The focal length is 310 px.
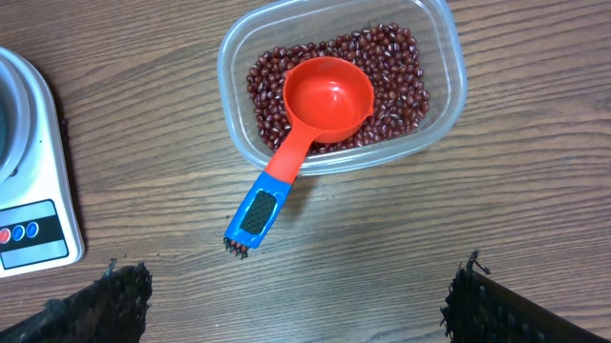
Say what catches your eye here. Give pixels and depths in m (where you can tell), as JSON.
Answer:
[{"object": "clear container", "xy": [406, 95]}, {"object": "red scoop", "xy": [325, 100], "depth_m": 0.240}]

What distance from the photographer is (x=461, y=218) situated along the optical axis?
0.263 m

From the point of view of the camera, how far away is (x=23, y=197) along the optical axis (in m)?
0.280

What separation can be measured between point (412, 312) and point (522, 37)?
0.254 meters

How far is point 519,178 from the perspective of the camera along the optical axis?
0.849ft

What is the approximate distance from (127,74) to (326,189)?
0.220 metres

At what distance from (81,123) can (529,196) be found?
0.414 meters

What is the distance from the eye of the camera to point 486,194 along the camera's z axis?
0.261 metres

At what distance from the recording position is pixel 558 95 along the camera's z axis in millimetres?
258

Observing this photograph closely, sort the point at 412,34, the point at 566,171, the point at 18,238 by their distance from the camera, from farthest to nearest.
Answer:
the point at 18,238, the point at 566,171, the point at 412,34

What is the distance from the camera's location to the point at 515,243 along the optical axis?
0.258m

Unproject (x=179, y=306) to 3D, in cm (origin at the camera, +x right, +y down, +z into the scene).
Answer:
(-11.5, 12.7, 28.6)

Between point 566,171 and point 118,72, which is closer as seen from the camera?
point 566,171

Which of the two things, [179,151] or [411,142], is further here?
[179,151]

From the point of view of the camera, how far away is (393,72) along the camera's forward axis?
0.792 ft

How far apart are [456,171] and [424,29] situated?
0.120 m

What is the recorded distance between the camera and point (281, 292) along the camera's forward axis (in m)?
0.277

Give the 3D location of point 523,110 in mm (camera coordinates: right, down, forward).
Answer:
(187, -51, 260)
